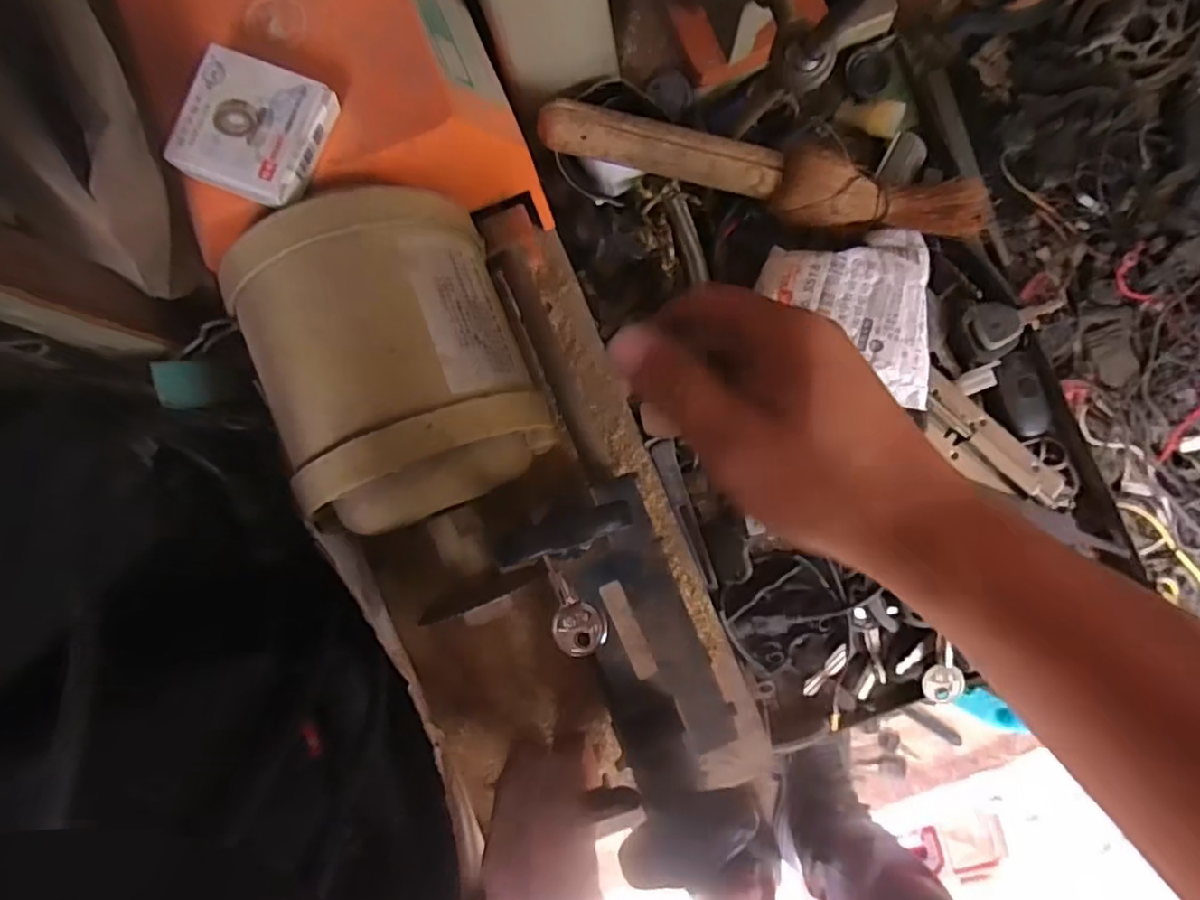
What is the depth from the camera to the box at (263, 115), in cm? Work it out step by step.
Opposite edges: (184, 101), (320, 156)
Real size parallel to the image plane ≈ 5.4 cm
Size in pixels = √((320 - 184)² + (156 - 101)²) = 147 px
Focal length ≈ 630 px
Distance from the camera = focal length · real size / size in pixels = 630 · 5.4 / 147 = 23.1 cm
